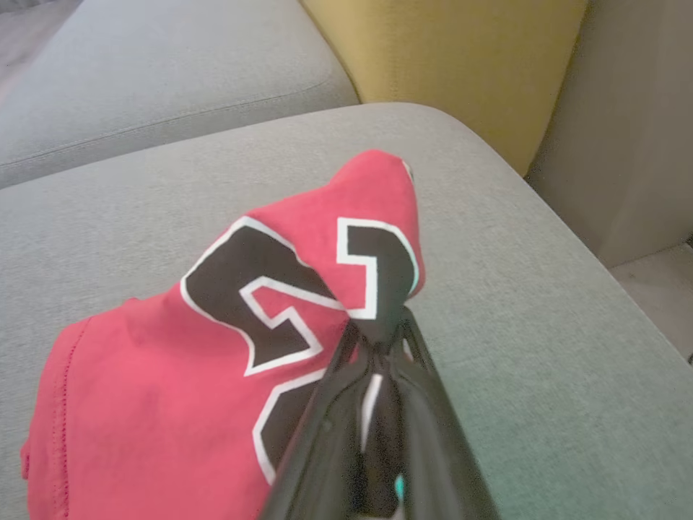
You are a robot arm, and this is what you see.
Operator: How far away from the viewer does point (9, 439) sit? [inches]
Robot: I'd say 7 inches.
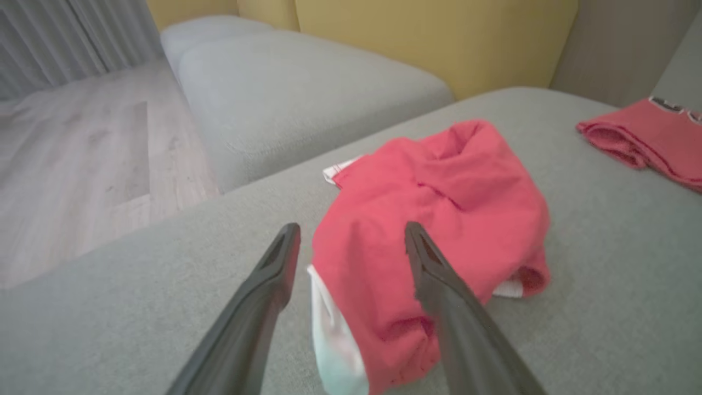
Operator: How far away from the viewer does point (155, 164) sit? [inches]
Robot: I'd say 45 inches.
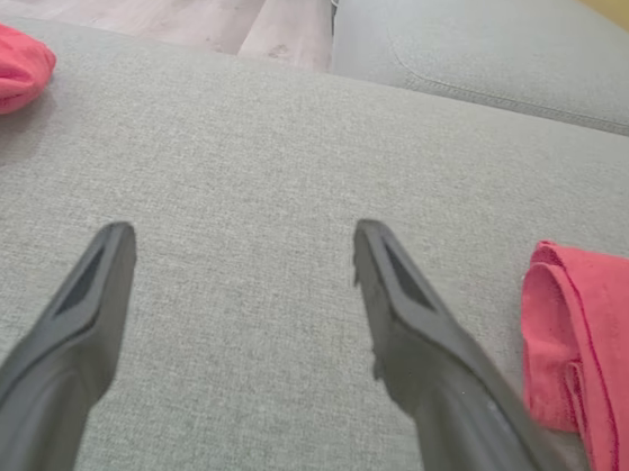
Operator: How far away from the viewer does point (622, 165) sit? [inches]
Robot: I'd say 18 inches.
